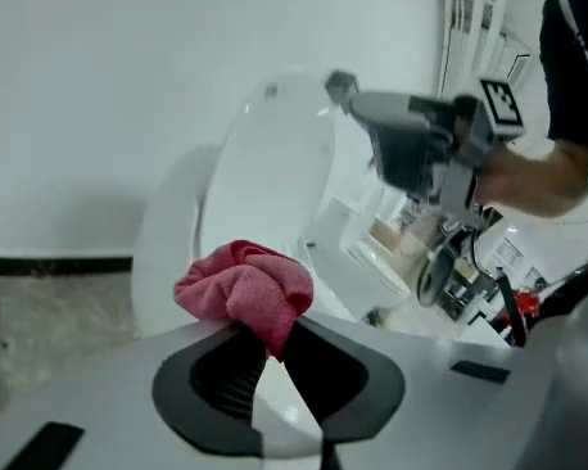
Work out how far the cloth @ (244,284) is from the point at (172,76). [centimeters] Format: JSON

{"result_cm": 56.2}

